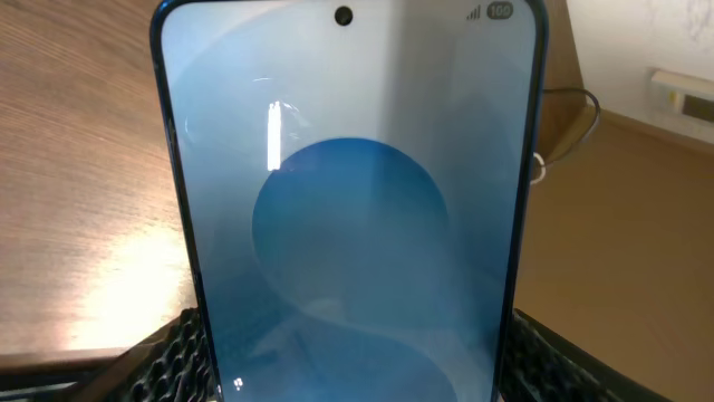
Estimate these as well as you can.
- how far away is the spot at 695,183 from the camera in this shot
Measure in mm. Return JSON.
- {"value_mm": 725}
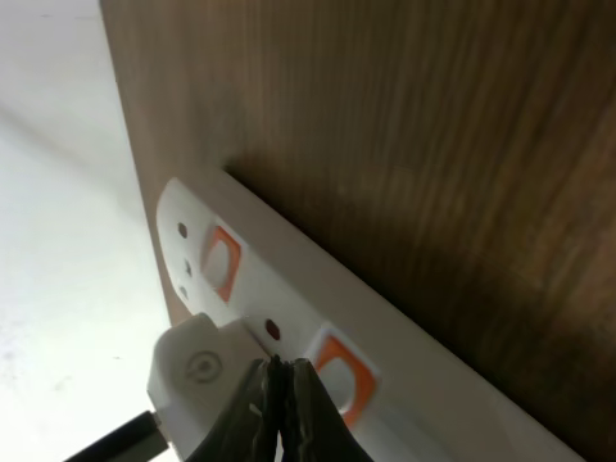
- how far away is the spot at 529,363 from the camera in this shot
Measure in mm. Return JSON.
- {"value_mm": 88}
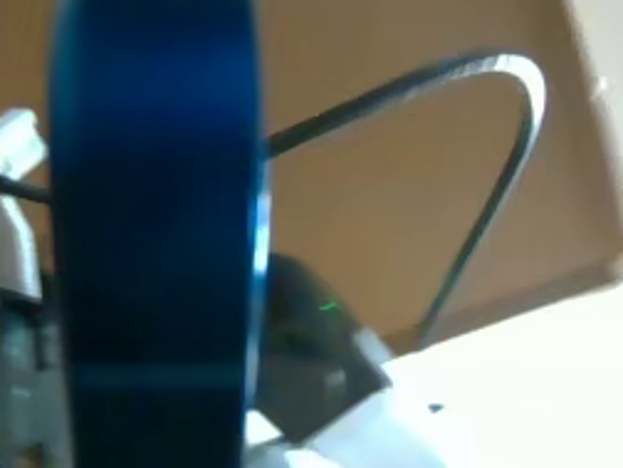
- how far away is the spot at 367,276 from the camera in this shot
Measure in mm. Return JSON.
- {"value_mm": 980}
